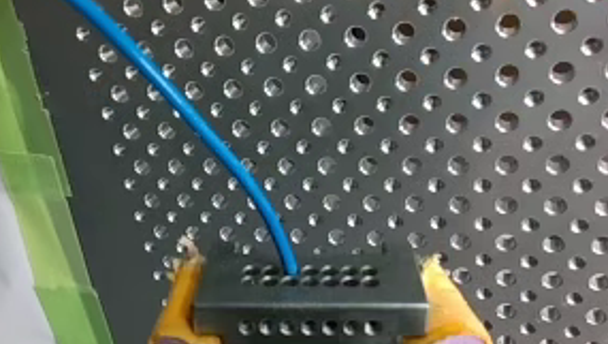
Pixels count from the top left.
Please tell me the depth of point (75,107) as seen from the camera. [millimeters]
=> 326 millimeters
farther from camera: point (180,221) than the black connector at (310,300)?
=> Yes
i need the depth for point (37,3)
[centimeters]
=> 30.4 centimeters
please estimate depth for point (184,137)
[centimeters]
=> 31.7 centimeters
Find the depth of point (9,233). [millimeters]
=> 385 millimeters
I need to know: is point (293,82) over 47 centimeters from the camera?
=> No
